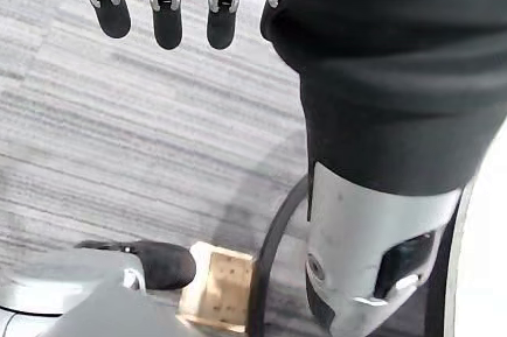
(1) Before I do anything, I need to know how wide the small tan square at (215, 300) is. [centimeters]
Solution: I'd put it at 9 cm.
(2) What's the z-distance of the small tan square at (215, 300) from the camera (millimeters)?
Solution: That's 541 mm.
